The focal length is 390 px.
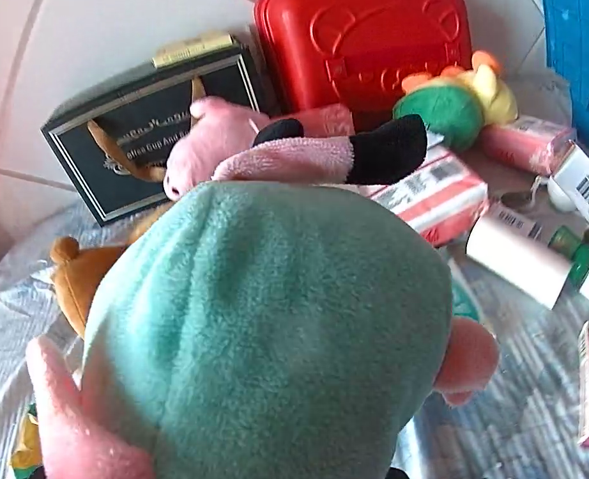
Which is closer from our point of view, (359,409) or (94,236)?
(359,409)

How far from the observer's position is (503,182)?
439 mm

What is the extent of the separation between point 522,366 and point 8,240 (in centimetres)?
81.4

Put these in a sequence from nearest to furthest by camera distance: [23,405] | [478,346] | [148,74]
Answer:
1. [478,346]
2. [23,405]
3. [148,74]

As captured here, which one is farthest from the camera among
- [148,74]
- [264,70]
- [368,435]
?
[264,70]

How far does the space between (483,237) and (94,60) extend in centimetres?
56.9

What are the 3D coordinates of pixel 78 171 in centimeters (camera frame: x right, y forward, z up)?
(-28.3, 47.2, 10.4)

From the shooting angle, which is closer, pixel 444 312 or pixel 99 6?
pixel 444 312

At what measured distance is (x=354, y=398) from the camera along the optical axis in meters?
0.074

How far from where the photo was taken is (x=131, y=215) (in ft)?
1.748

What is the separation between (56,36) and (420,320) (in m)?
0.631

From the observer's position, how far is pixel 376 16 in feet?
1.450

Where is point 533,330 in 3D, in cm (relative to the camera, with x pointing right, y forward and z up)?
(21.3, 29.3, -6.4)

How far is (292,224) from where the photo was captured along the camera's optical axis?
88mm

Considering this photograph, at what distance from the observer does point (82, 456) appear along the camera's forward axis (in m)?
0.060

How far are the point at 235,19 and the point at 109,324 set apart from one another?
0.599 m

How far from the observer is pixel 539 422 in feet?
0.763

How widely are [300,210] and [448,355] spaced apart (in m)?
0.053

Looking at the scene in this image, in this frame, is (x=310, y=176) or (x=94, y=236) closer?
(x=310, y=176)

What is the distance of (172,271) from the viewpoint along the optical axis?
3.13 inches

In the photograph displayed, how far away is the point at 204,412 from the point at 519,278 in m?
0.324

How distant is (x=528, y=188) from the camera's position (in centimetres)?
42.6

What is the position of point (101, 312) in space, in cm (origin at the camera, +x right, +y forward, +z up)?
(-4.7, 8.8, -1.7)
